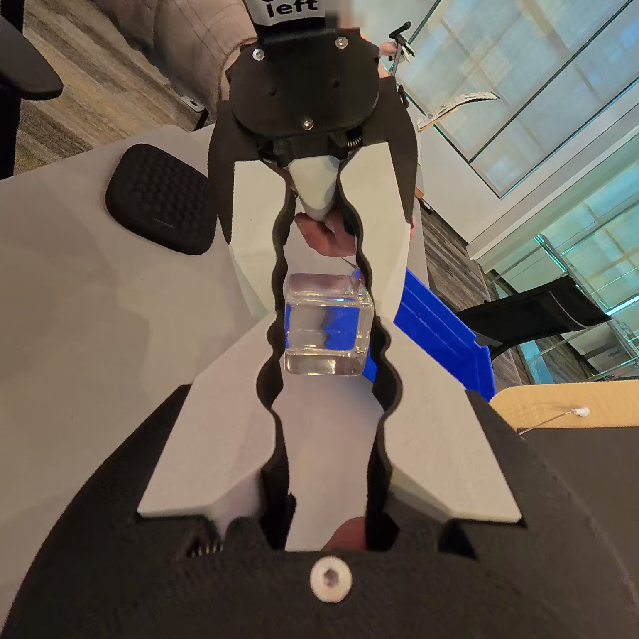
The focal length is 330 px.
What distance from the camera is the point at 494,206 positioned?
191.46 inches

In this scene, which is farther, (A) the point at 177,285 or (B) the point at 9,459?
(A) the point at 177,285

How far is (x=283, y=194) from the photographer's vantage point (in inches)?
6.62

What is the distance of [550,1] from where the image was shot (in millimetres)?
3762

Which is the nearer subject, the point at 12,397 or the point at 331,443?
the point at 12,397

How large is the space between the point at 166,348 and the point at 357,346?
0.263m

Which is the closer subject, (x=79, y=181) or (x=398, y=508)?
(x=398, y=508)

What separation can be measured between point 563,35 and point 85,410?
219.18 inches

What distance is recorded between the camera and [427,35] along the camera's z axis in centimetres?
408.6

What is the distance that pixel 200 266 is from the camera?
0.444 meters

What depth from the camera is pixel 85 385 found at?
0.277 m

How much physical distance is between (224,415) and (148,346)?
28.8 centimetres

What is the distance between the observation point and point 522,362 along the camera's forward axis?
3879 mm

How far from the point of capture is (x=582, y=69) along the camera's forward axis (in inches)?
156.97

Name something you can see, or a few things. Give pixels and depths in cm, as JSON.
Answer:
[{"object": "blue bin", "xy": [439, 339], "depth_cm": 65.5}, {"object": "table", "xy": [59, 317], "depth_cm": 30.0}, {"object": "cube", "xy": [327, 326], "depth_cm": 14.4}]

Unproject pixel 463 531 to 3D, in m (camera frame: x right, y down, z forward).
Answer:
(0.026, 0.038, 0.056)

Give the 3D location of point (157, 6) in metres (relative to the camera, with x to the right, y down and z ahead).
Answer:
(-0.111, -0.214, 0.256)

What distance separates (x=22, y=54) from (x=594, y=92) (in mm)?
5597
